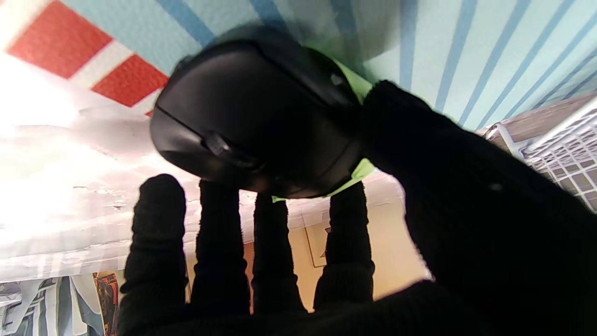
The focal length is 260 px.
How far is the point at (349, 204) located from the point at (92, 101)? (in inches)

4.5in.

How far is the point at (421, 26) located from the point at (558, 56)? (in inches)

3.9in.

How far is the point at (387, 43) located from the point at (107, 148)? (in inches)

4.8in.

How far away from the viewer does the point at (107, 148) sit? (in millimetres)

111mm.

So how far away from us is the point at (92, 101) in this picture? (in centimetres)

8.4cm.

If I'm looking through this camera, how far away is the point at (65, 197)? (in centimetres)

14.9cm.

